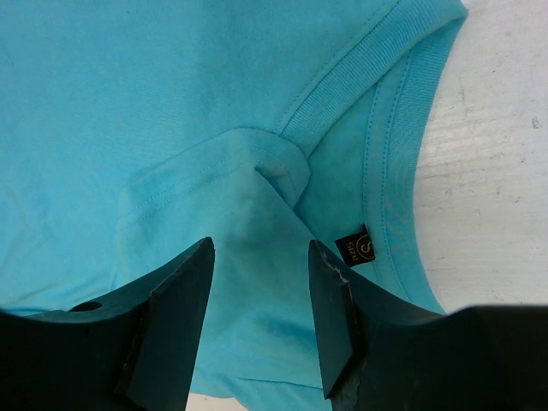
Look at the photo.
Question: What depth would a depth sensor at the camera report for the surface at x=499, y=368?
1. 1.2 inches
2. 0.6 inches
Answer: 1

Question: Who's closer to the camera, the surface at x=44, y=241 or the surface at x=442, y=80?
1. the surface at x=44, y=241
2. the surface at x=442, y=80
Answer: 2

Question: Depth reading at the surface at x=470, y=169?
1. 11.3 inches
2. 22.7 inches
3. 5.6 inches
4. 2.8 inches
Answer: 3

